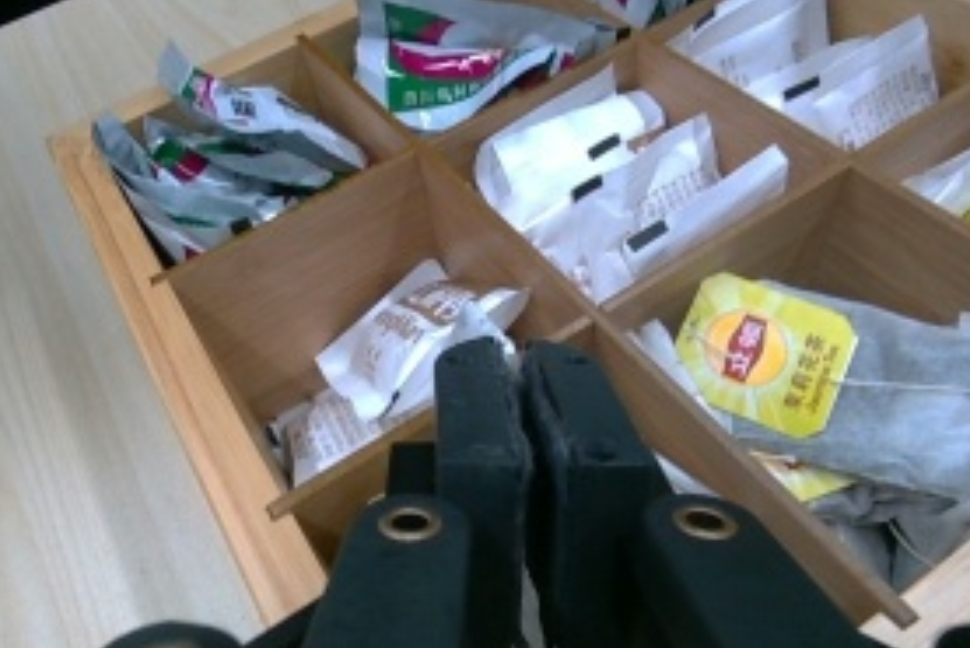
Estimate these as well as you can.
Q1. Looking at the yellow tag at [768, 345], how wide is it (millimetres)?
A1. Close to 32 millimetres.

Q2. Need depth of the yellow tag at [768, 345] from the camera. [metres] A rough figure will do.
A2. It's 0.15 metres away.

